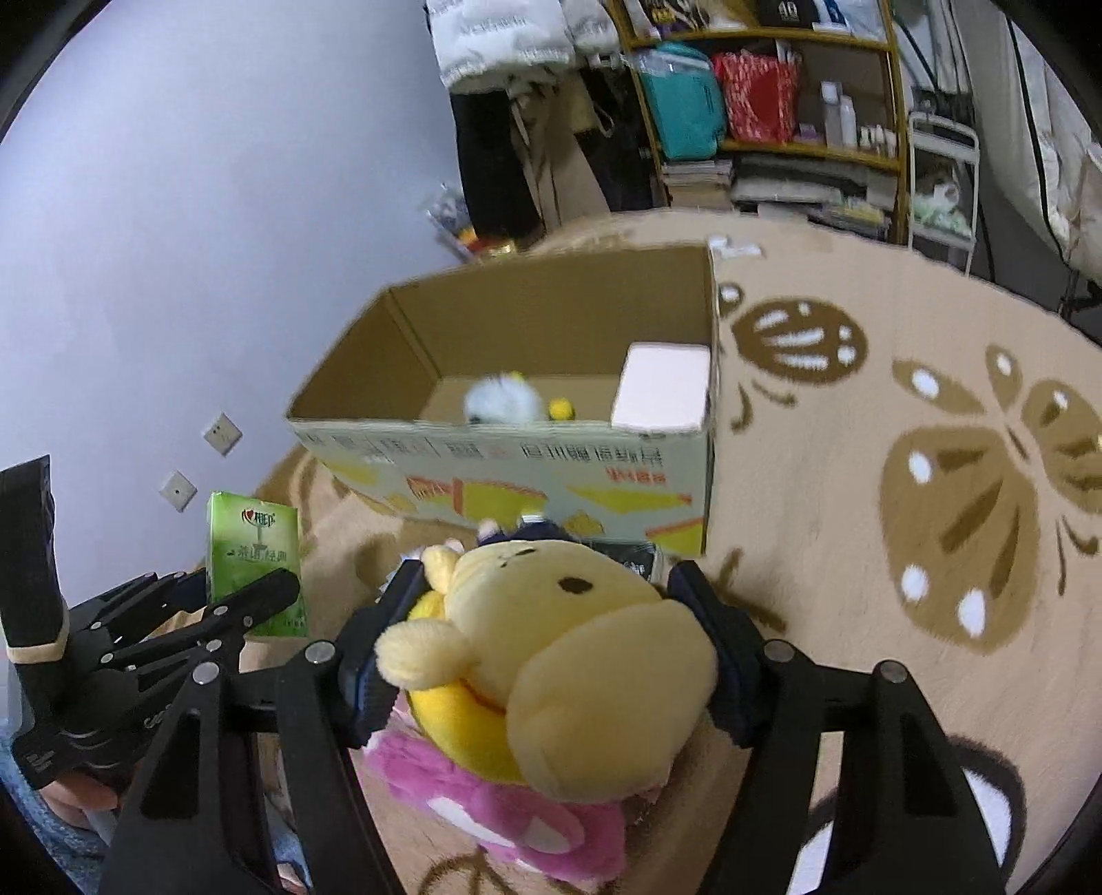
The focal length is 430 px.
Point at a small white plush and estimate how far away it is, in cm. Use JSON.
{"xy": [500, 400], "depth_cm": 27.7}
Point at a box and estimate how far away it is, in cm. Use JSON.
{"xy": [524, 476], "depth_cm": 19.1}
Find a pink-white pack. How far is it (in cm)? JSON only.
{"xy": [662, 396], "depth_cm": 22.3}
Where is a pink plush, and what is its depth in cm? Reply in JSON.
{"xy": [496, 806], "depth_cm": 12.0}
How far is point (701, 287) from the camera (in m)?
0.23
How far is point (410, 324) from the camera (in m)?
0.33
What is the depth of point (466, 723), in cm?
6.6
